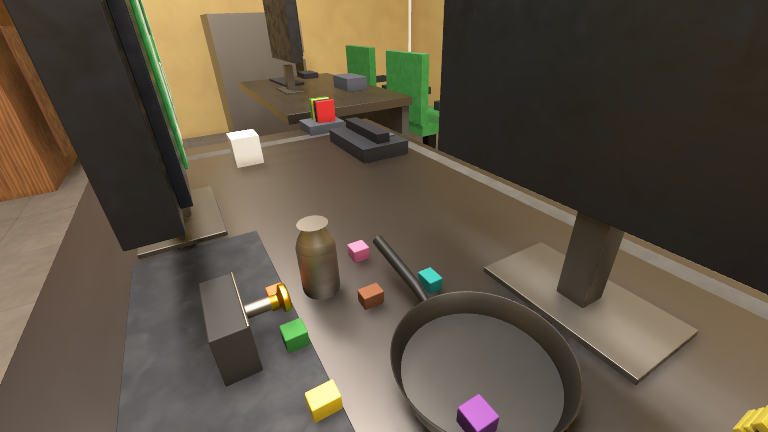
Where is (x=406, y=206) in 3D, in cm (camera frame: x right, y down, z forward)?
(5.8, -2.5, 91.4)

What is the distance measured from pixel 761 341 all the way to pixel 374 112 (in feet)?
7.23

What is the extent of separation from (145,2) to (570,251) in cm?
450.1

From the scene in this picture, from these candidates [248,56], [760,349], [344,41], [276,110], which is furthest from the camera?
[344,41]

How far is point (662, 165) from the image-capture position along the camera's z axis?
16.09 inches

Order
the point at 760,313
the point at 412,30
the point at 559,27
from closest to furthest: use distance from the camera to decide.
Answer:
the point at 559,27 → the point at 760,313 → the point at 412,30

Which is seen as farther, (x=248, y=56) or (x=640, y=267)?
(x=248, y=56)

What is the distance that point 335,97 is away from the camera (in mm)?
2114

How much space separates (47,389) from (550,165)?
2.570 ft

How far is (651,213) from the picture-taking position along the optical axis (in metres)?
0.43

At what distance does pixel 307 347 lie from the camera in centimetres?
52.5

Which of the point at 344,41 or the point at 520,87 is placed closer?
the point at 520,87

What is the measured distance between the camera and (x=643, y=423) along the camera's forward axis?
41.7 cm

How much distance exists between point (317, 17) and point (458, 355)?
4.71 metres

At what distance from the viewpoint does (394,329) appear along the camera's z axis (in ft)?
1.82

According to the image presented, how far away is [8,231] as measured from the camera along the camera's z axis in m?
2.36

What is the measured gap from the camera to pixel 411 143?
136.6cm

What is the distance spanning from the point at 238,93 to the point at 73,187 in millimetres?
1635

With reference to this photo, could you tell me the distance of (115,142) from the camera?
0.38m

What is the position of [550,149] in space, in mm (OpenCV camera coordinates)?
(251, -100, 531)

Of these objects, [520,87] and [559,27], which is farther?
[520,87]

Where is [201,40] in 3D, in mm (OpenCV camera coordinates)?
(-1984, -1908, 3829)

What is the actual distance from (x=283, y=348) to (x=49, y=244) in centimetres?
256.5
